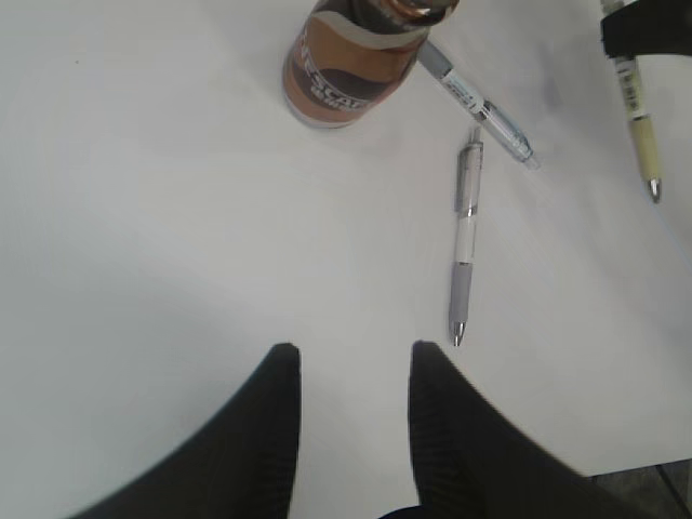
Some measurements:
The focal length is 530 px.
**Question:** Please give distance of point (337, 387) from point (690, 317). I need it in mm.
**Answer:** 301 millimeters

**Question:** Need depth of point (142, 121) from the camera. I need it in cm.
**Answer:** 30.2 centimeters

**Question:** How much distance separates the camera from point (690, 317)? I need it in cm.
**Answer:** 43.2 centimeters

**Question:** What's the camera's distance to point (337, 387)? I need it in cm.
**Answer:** 33.2 centimeters

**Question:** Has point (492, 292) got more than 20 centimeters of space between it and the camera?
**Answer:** Yes

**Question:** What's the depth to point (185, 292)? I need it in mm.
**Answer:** 304 millimeters

